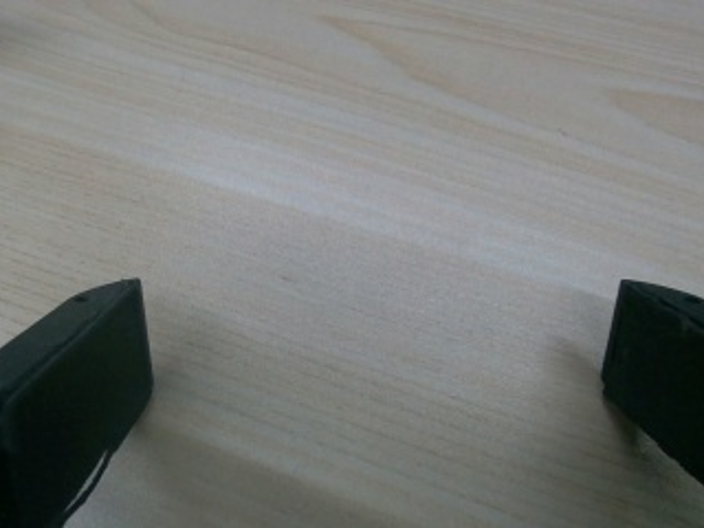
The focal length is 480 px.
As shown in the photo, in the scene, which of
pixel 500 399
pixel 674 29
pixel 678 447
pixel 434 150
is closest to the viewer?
pixel 678 447

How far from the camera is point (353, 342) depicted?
0.333ft

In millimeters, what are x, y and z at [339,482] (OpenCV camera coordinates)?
(-2, 41, 89)

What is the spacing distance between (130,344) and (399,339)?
0.174 feet

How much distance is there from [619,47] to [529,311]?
95mm

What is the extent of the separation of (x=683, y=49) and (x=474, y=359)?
0.120m

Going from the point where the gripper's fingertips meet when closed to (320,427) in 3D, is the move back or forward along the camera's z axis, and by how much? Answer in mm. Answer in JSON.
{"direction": "back", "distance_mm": 19}

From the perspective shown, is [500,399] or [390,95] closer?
[500,399]

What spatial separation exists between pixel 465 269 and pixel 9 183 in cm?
11.4

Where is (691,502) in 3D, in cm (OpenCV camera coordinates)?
(6.3, 4.4, 9.0)

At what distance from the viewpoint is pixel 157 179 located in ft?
0.389

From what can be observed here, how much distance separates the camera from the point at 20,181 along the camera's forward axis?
0.384 feet

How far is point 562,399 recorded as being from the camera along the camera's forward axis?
98 mm

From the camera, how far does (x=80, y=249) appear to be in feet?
0.358

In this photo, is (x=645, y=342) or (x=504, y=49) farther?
(x=504, y=49)

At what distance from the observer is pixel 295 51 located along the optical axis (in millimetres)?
140

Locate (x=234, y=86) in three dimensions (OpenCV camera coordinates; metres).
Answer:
(-0.033, -0.050, 0.133)

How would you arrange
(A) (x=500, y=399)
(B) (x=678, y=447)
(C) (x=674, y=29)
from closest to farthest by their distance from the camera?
(B) (x=678, y=447) < (A) (x=500, y=399) < (C) (x=674, y=29)

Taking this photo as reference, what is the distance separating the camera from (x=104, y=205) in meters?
0.115

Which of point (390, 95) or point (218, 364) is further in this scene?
point (390, 95)

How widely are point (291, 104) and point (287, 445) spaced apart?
0.088 m

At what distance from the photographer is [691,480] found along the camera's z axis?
92 millimetres

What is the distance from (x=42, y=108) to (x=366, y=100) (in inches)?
3.52

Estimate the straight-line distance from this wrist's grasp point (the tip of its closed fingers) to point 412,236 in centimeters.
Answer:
1.6

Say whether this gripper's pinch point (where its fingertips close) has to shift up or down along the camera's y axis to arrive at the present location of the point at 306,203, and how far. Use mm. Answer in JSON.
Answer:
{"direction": "up", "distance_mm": 21}

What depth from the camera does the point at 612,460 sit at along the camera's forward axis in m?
0.093

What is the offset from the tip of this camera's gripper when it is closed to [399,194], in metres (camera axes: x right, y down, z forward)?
(0.007, -0.024, 0.006)
